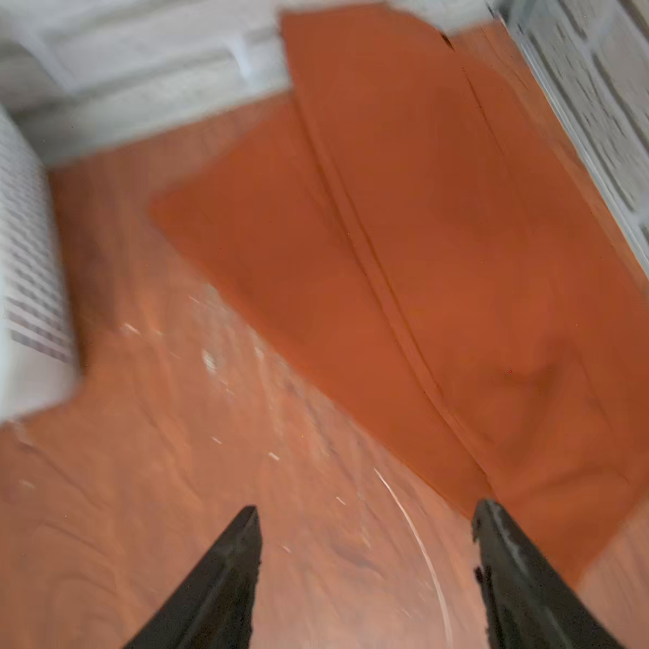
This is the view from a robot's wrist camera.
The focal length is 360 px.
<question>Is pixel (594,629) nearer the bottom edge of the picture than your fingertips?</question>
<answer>yes</answer>
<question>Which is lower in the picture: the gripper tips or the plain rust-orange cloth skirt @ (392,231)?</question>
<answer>the gripper tips</answer>
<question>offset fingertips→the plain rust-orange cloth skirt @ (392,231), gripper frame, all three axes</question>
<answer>0.4 inches right / 0.6 inches up / 9.6 inches forward</answer>
